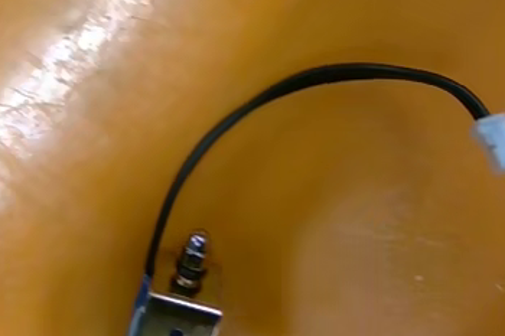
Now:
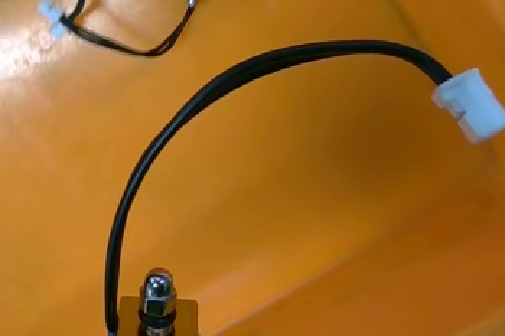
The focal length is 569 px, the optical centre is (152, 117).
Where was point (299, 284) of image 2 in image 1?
out of view
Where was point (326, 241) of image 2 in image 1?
out of view
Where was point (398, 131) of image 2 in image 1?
out of view
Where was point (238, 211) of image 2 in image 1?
out of view
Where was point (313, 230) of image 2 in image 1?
out of view
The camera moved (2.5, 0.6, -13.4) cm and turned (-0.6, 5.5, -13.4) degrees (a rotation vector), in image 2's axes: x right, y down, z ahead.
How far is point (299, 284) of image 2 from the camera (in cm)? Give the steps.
Match in image 1: out of view, so can't triangulate
Depth ≈ 25.0 cm
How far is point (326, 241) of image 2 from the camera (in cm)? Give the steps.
Match in image 1: out of view, so can't triangulate
Depth ≈ 24.4 cm
